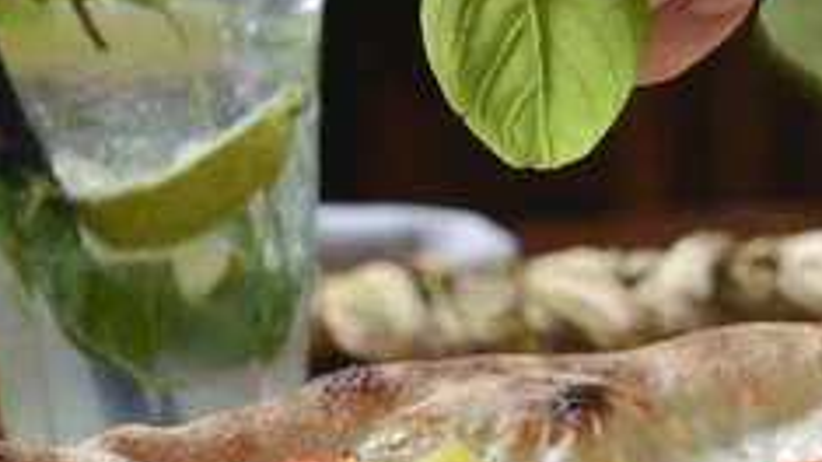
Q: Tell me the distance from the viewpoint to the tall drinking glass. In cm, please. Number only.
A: 83.1
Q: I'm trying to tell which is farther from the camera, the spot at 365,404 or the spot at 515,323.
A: spot at 515,323
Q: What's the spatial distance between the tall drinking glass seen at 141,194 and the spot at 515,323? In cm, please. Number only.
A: 9.3
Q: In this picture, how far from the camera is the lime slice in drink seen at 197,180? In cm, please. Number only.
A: 83.5
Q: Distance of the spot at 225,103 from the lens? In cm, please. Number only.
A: 84.9
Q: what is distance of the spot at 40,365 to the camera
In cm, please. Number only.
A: 83.5
